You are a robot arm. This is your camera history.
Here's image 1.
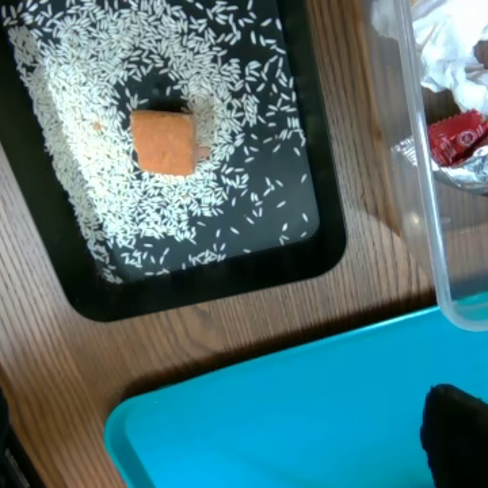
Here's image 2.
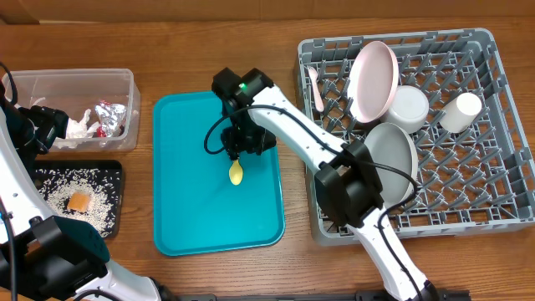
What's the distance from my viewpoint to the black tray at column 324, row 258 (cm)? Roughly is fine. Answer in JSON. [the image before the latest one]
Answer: {"answer_cm": 29}
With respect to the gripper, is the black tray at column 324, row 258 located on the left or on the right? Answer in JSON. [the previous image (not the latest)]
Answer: {"answer": "right"}
